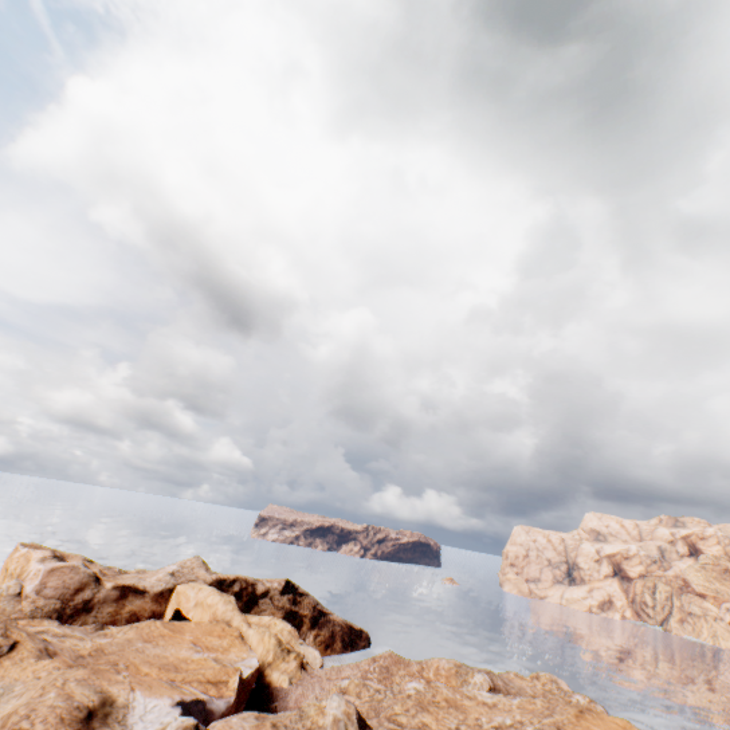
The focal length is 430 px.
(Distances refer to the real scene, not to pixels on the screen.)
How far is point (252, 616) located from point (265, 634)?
6599 mm

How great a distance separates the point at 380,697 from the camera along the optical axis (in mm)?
31429

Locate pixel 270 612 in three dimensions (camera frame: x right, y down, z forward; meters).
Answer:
(-13.89, 36.95, 60.34)

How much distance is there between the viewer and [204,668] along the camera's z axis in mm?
30289

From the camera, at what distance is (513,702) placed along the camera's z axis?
99.8 ft

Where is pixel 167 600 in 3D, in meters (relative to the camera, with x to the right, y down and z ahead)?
(-24.18, 29.45, 50.19)

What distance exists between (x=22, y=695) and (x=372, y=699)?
22.4m

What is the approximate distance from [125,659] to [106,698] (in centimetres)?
1365

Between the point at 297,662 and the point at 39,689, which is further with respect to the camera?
the point at 297,662

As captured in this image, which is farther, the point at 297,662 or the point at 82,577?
the point at 82,577

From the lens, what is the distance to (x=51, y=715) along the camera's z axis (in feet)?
56.4

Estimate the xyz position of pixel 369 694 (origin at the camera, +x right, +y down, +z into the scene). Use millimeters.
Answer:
(278, 25699, 31715)

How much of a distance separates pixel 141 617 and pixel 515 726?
4086 cm

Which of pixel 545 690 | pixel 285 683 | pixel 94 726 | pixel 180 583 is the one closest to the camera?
pixel 94 726

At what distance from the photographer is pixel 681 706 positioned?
2790 inches

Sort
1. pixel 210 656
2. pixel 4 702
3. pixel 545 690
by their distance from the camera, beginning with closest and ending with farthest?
1. pixel 4 702
2. pixel 210 656
3. pixel 545 690

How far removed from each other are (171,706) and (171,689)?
10.4ft

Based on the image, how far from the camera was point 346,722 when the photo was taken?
67.2 ft

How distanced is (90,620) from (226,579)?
17.6 meters

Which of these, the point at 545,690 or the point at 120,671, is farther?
the point at 545,690

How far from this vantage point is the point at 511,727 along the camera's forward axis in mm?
27269

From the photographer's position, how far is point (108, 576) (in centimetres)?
5316

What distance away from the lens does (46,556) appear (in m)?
48.8
